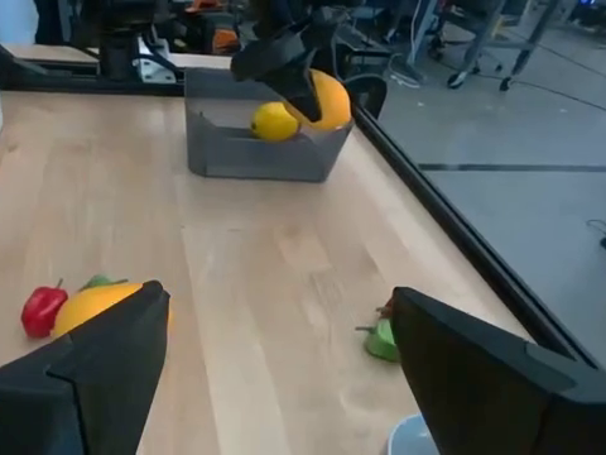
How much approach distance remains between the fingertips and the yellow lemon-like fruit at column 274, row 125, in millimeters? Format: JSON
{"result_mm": 429}

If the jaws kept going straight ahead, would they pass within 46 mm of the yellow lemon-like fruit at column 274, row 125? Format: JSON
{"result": true}

